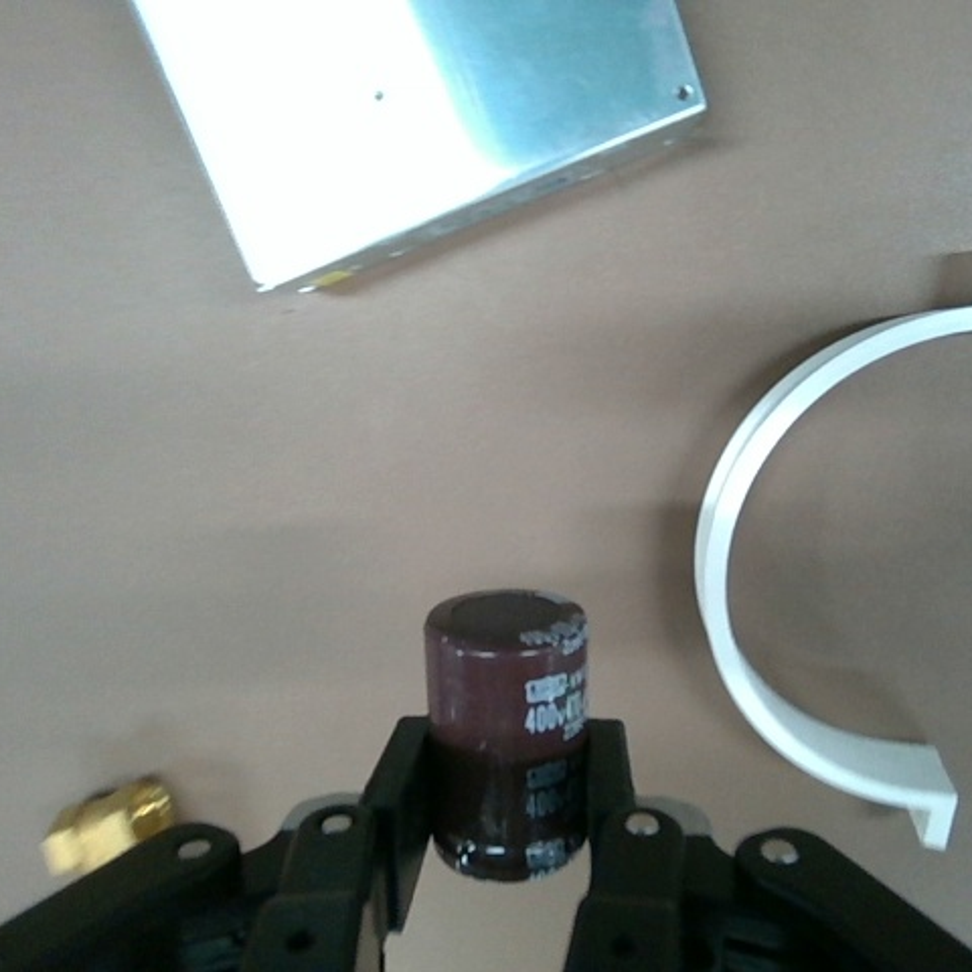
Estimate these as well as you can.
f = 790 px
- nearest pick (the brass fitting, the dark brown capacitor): the dark brown capacitor
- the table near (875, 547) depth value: 26.7cm
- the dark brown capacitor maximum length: 5.3cm
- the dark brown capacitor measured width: 2.8cm
